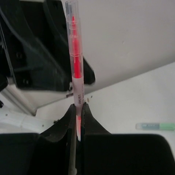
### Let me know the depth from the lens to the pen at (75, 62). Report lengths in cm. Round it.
11 cm

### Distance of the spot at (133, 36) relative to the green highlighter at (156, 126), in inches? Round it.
15 in

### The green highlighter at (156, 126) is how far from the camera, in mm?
474 mm

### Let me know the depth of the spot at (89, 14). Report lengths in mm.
556 mm

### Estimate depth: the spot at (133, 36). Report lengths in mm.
620 mm

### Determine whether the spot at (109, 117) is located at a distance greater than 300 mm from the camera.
yes

